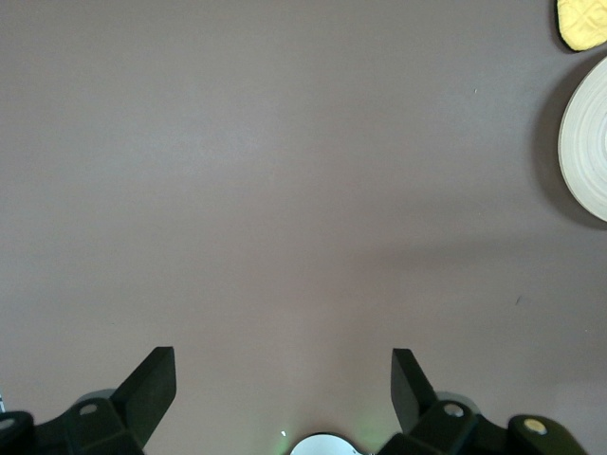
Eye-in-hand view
the spot at 470,110 or the spot at 272,432 farther away - The spot at 272,432.
line length the spot at 230,358 to the spot at 470,110 - 62.6 centimetres.
the spot at 519,62 camera distance - 59.6 centimetres.
depth order the spot at 546,100 vs the spot at 230,358 - farther - The spot at 230,358.
3D distance between the spot at 272,432 and the spot at 182,118 - 62.8 centimetres.
Euclidean distance the spot at 546,100 to the spot at 519,62 - 7.8 centimetres.
